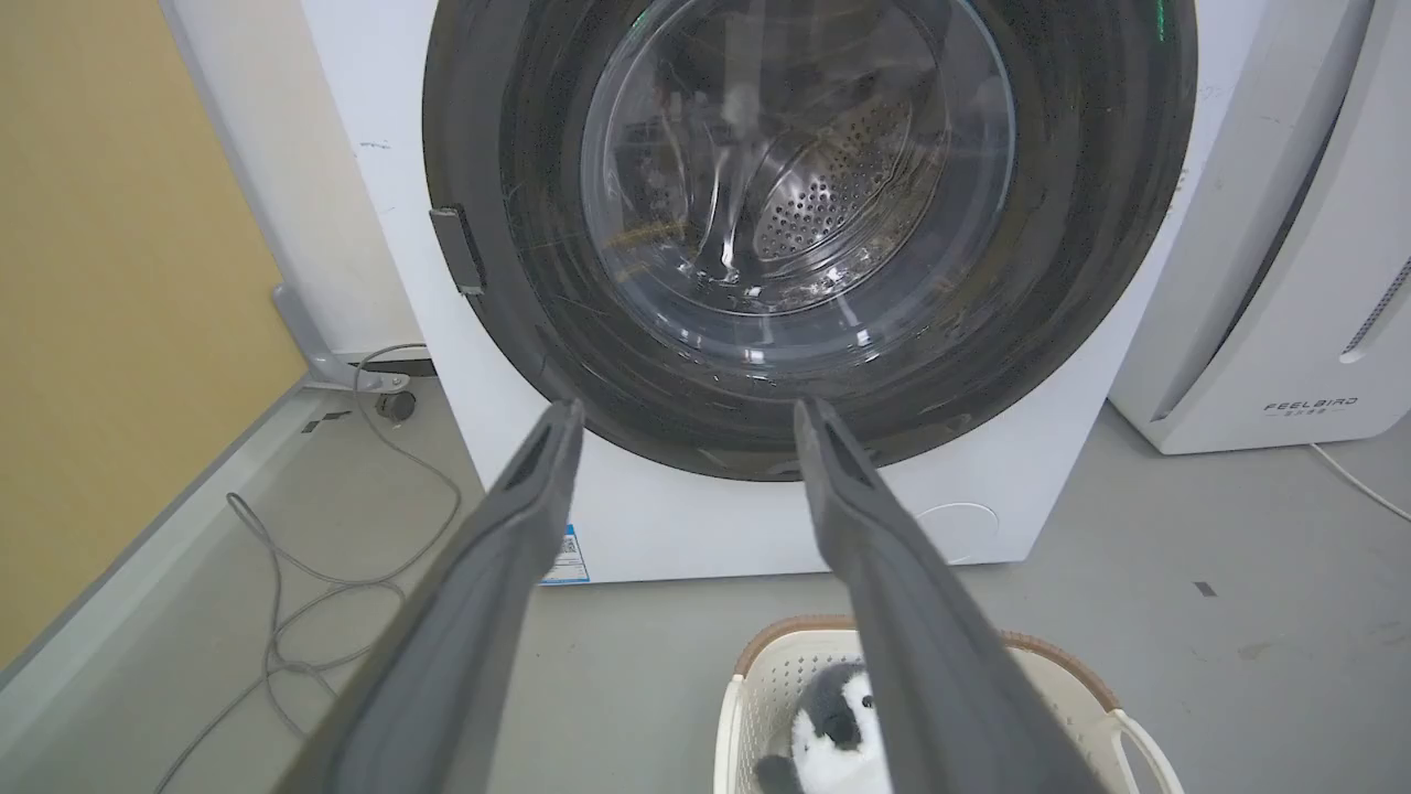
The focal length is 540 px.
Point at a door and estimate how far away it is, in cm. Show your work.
Pixel: (529, 298)
Edges: (440, 241), (1152, 241)
Apparent size = 1152 - 440 = 712 px
Actual size ≈ 48.2 cm
Distance = focal length × actual size / apparent size = 540 × 48.2 / 712 = 36.6 cm
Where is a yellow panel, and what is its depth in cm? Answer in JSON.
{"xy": [111, 277], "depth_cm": 65.5}
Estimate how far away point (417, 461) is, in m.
0.91
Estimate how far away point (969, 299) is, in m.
0.41
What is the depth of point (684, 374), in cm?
45.4
